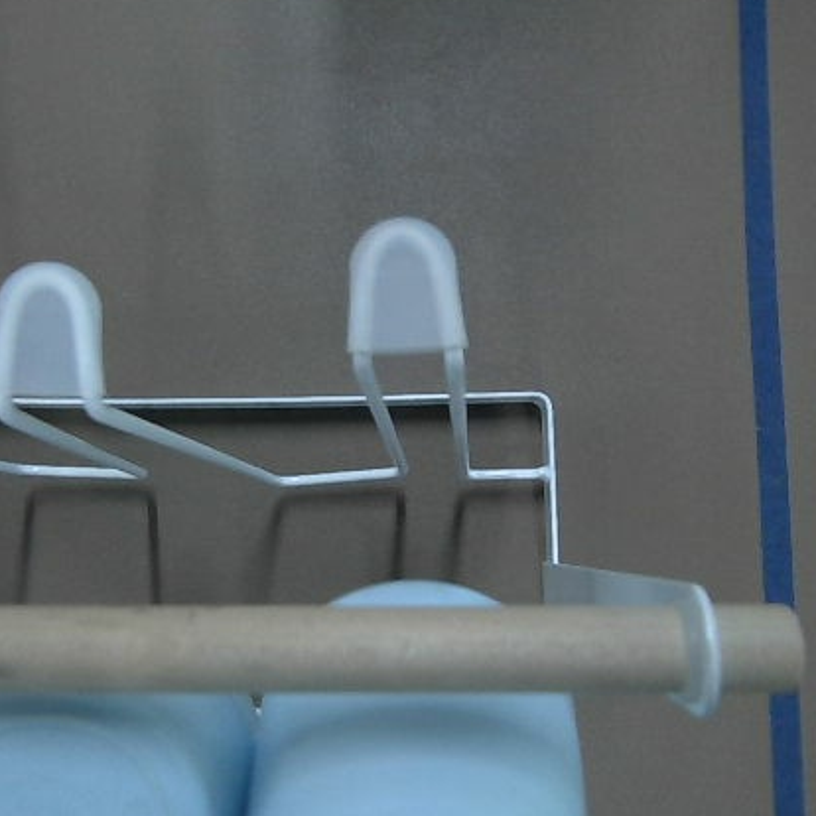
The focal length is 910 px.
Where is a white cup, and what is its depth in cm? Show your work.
Pixel: (399, 803)
Opposite edges: (251, 805), (584, 805)
Size in pixels = 584 - 251 = 333 px
Actual size: about 6.0 cm
Distance from the camera = focal length * actual size / size in pixels = 910 * 6.0 / 333 = 16.4 cm
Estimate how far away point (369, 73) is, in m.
0.328
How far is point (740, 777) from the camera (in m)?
0.299
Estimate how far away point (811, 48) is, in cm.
32.2
